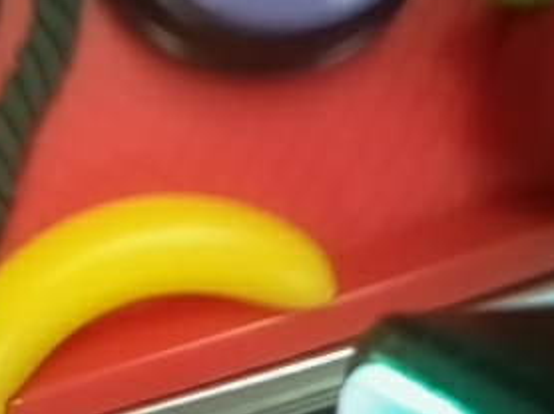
How far does the camera sit from the spot at column 236, row 68?
6.7 inches

Which of the spot at column 74, row 353 and the spot at column 457, row 8 is at the greater distance from the camera?
the spot at column 457, row 8

Camera distance of the spot at column 20, row 223?
6.3 inches

Find the distance between the spot at column 20, row 223 and the spot at column 188, row 158.
1.8 inches

Is it more than 20 inches from the camera to the spot at column 168, row 108?
nope

